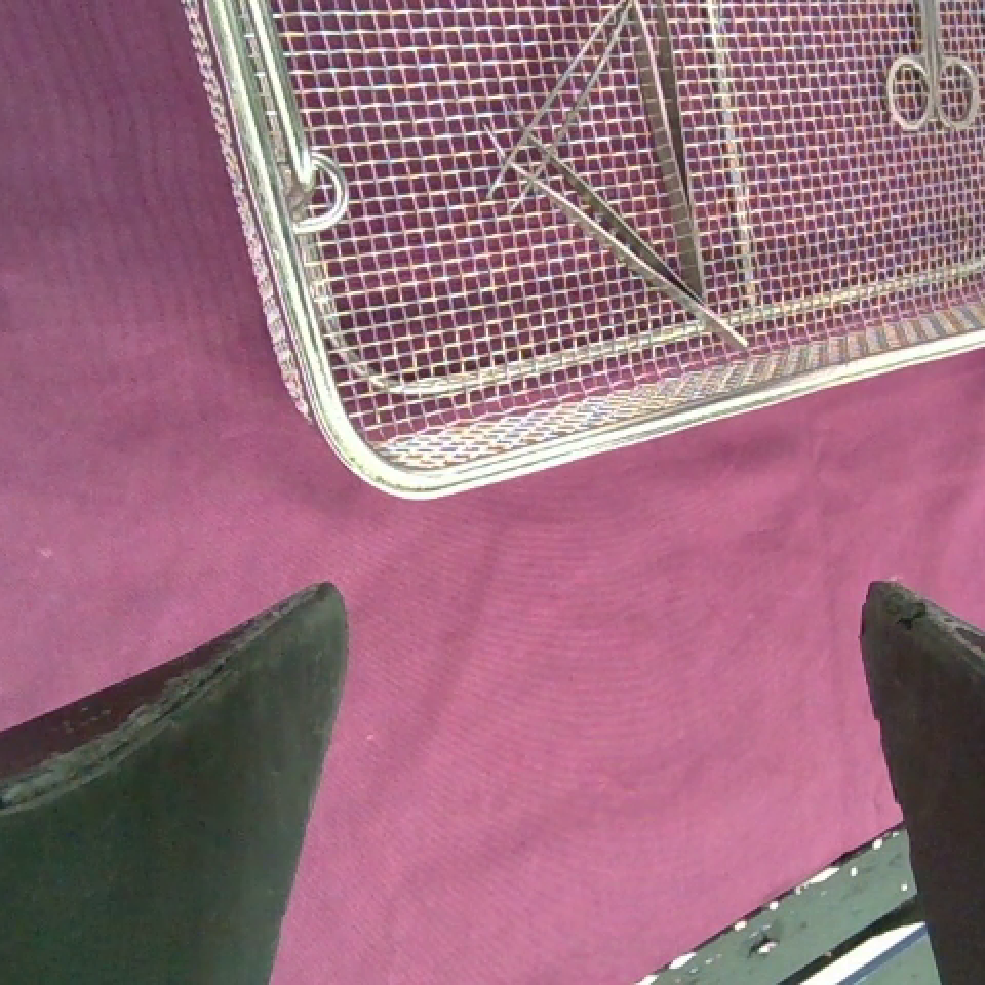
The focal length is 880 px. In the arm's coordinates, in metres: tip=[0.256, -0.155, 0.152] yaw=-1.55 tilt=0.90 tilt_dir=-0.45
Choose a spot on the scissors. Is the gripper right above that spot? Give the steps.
Scissors: pixel (936, 62)
Where the gripper would land: (379, 513)
Gap right in the picture ≈ 0.235 m
Gap up in the picture ≈ 0.173 m
Picture right, in the arm's axes = (cos(yaw), sin(yaw)) = (cos(-1.55), sin(-1.55)) = (0.021, -1.000)
Picture up, in the arm's axes = (-sin(yaw), cos(yaw)) = (1.000, 0.021)
Move = gap right · picture right + gap up · picture up = 0.235 · (0.021, -1.000) + 0.173 · (1.000, 0.021) = (0.178, -0.231) m
Target = tip + move = (0.256, -0.155) + (0.178, -0.231) = (0.434, -0.386) m
Distance to move = √(0.178² + (-0.231)²) = 0.292 m
Lined up (within 0.02 m)? 0.292 ≥ 0.02, so no
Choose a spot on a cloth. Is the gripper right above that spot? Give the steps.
Cloth: pixel (42, 483)
Where the gripper would land: (379, 513)
Gap right in the picture ≈ -0.088 m
Gap up in the picture ≈ 0.014 m
Picture right, in the arm's axes = (cos(yaw), sin(yaw)) = (cos(-1.55), sin(-1.55)) = (0.021, -1.000)
Picture up, in the arm's axes = (-sin(yaw), cos(yaw)) = (1.000, 0.021)
Move = gap right · picture right + gap up · picture up = -0.088 · (0.021, -1.000) + 0.014 · (1.000, 0.021) = (0.012, 0.088) m
Target = tip + move = (0.256, -0.155) + (0.012, 0.088) = (0.268, -0.067) m
Distance to move = √(0.012² + 0.088²) = 0.089 m
Lined up (within 0.02 m)? 0.089 ≥ 0.02, so no
